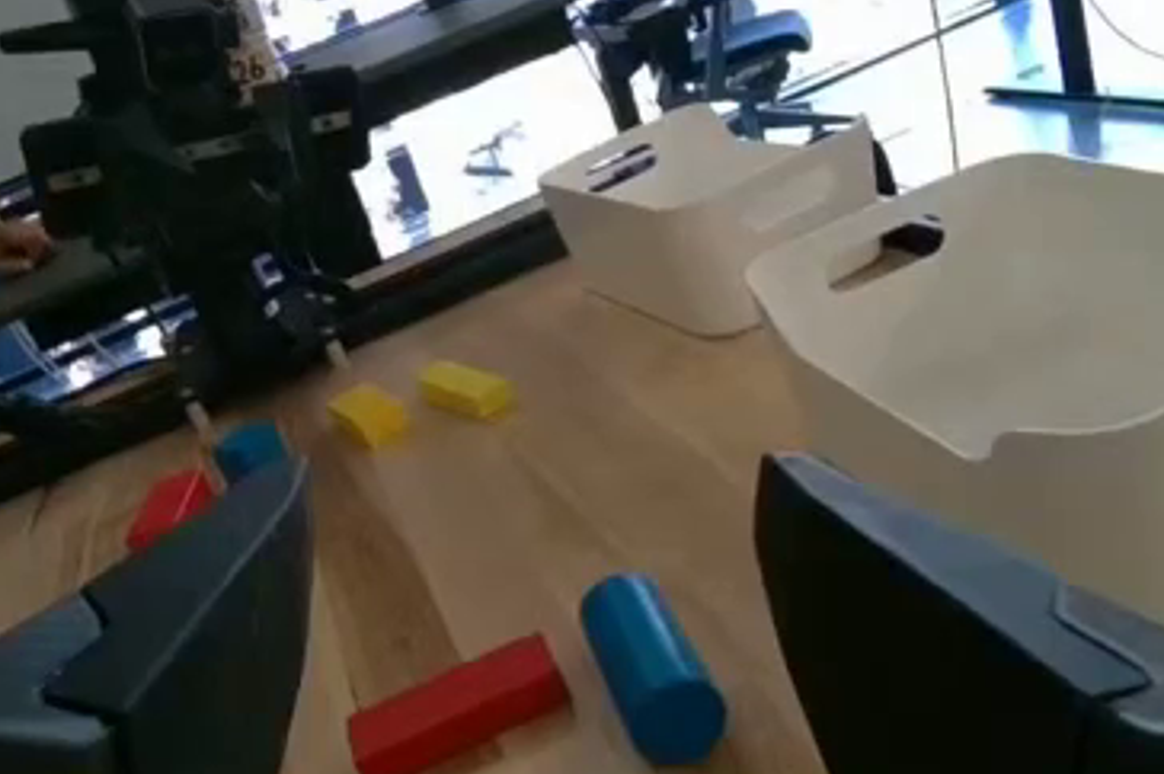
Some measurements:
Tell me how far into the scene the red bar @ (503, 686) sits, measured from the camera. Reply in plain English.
Looking through the camera, the red bar @ (503, 686) is about 14.0 inches away.
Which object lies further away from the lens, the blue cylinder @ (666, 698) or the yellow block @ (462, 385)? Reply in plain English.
Checking the blue cylinder @ (666, 698) against the yellow block @ (462, 385), the farther from the camera turns out to be the yellow block.
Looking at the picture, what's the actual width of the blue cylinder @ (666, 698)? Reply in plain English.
The true width of the blue cylinder @ (666, 698) is 1.2 inches.
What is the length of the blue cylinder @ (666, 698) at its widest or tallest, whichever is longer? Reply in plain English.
At its longest, the blue cylinder @ (666, 698) measures roughly 2.5 inches.
